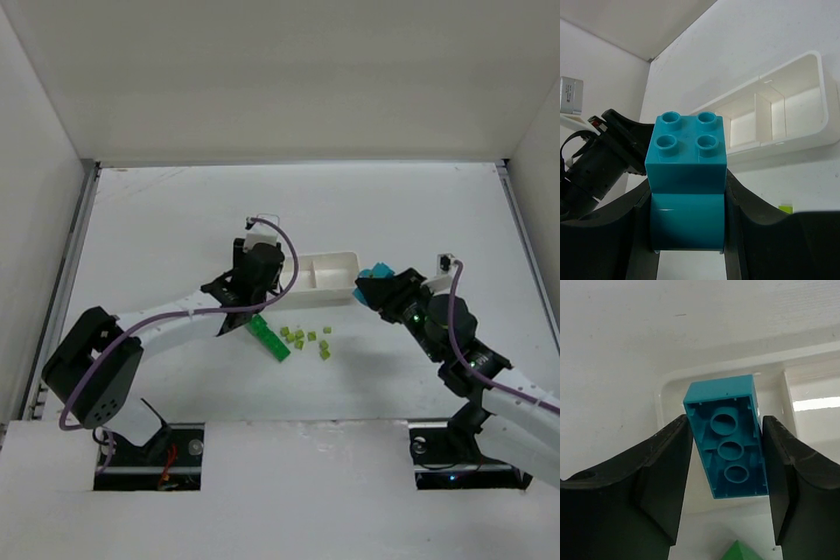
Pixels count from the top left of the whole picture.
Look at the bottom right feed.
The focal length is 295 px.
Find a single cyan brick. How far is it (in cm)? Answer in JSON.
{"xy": [727, 444], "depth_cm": 14.6}
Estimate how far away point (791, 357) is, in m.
0.194
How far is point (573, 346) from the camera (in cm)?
27.7
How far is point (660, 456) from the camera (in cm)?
9.3
